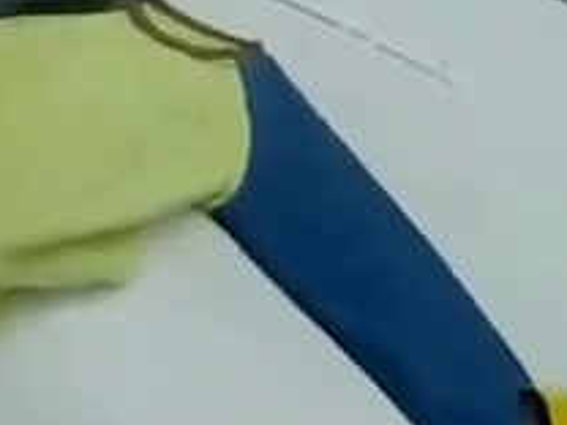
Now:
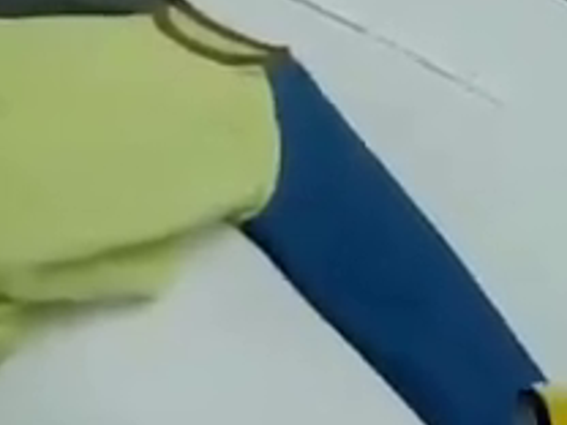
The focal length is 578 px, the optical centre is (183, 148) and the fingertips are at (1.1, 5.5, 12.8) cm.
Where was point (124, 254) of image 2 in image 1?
[93, 242]
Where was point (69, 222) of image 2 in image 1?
[42, 211]
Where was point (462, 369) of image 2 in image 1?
[437, 356]
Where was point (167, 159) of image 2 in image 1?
[139, 150]
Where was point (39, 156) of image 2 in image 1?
[16, 149]
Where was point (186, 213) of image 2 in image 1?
[157, 202]
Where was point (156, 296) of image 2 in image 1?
[126, 283]
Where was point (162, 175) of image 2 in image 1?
[133, 166]
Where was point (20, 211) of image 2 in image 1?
out of view
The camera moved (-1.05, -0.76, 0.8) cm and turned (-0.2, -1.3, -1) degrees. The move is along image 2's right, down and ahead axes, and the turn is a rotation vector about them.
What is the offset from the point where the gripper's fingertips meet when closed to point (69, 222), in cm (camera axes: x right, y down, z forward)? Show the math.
In image 1: (42, 211)
Lens distortion: small
With the camera's turn undone = (42, 211) rotated by (0.2, 1.3, 1) degrees = (55, 206)
Parallax in y = 206 - 222 = -16 px
Pixels from centre = 206 - 148 = 58 px
Depth = (focal length * move down - pixels from centre * move ahead) / parallax = (578 * (-0.76) - 58 * 0.8) / (-16) = (-439.28 - 46.4) / (-16) = -485.68 / (-16) = 30.4 cm
Right of the camera = (x - centre x) * depth / focal length = (69 - 183) * 30.4 / 578 = -6.0 cm
Down from the camera = (y - centre y) * depth / focal length = (222 - 148) * 30.4 / 578 = 3.9 cm
Offset = (right, down, depth) - fingertips = (-6.0, 3.9, 30.4) - (1.1, 5.5, 12.8) = (-7.1, -1.6, 17.6) cm
Would the fingertips close on that exact spot? no
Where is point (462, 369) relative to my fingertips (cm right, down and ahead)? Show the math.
In image 1: (437, 356)
Lens distortion: too large to triangulate
Estimated depth ~ 30.5 cm
Right of the camera ~ 17.0 cm
Down from the camera ~ 13.5 cm
Offset = (right, down, depth) - fingertips = (17.0, 13.5, 30.5) - (1.1, 5.5, 12.8) = (15.9, 8.0, 17.7) cm
Would the fingertips close on that exact spot? no
